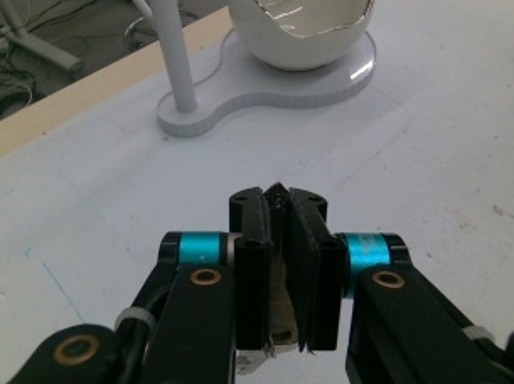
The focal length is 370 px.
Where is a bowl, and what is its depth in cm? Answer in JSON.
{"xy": [272, 29], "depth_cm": 31.1}
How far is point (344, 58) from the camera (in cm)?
37.8
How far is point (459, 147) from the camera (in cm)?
32.0
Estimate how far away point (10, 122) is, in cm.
39.2
